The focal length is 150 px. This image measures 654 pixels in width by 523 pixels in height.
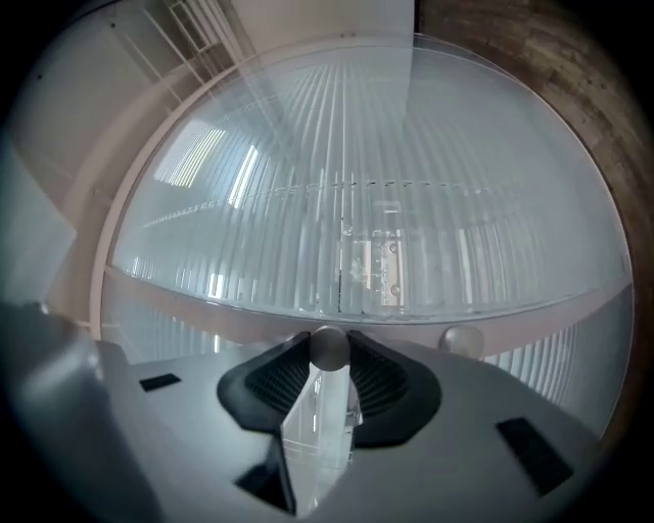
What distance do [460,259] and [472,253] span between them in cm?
1.7

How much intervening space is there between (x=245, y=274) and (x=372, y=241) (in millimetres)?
134

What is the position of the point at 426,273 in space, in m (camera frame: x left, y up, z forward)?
(-0.084, -0.012, 0.119)

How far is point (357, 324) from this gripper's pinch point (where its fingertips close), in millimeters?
31

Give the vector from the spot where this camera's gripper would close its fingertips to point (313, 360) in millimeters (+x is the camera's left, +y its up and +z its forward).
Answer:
(5, -26, 1)

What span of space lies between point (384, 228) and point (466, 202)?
0.10m

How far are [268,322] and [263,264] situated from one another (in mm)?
60

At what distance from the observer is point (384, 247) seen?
0.429ft

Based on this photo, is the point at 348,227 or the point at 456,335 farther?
the point at 348,227

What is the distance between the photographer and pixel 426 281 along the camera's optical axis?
117 millimetres

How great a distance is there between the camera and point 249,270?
155 mm

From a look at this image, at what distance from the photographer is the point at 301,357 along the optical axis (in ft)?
0.32

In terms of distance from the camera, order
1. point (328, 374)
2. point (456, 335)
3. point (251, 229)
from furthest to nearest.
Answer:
point (251, 229)
point (328, 374)
point (456, 335)

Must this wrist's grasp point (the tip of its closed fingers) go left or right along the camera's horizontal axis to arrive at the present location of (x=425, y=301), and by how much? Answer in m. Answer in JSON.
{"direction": "right", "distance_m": 0.086}

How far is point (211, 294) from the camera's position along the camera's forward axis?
150 mm

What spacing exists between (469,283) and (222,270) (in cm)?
25.8

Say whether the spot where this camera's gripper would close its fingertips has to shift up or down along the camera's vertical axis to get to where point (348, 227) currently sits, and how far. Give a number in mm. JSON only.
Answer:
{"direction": "up", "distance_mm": 83}

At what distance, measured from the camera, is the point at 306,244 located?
0.15 meters

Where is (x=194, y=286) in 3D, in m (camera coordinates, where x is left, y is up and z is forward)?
(0.172, -0.035, 0.161)

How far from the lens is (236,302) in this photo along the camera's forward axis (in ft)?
0.46

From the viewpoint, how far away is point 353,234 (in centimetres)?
14.0

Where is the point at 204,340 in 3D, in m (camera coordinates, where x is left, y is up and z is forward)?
(0.148, -0.098, 0.143)

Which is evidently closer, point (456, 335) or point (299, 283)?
point (456, 335)

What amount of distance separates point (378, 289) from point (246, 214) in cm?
17.3

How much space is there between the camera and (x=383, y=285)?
12.2 centimetres

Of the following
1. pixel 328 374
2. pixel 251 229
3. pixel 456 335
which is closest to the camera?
pixel 456 335
